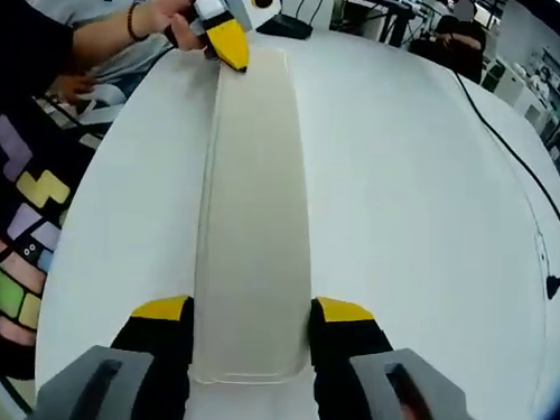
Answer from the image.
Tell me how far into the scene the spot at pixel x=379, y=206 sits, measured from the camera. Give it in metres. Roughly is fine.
0.17
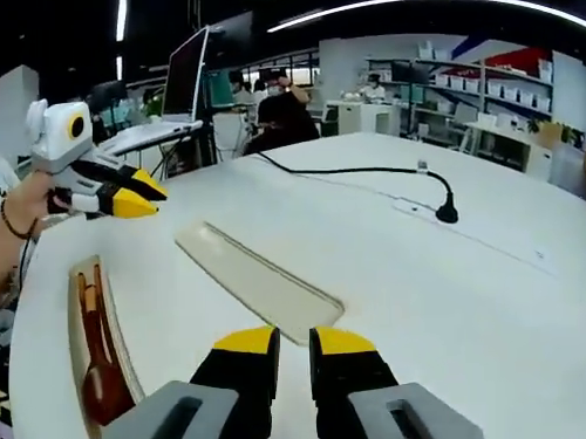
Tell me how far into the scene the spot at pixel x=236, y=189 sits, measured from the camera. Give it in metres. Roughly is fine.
0.45
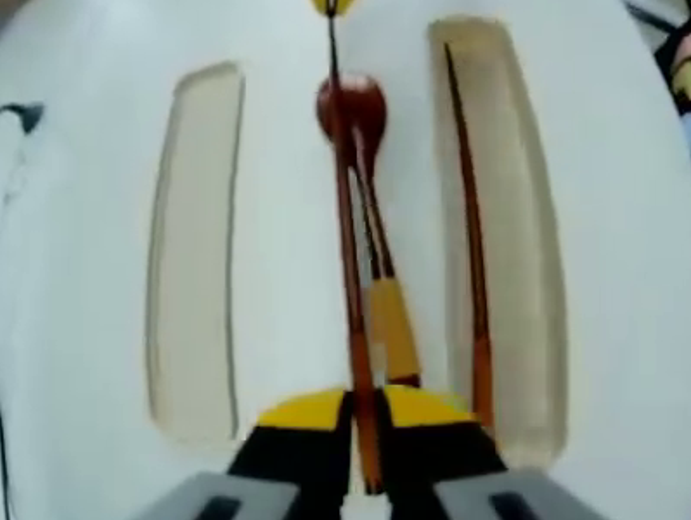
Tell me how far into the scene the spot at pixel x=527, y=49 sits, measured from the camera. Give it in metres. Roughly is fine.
0.18
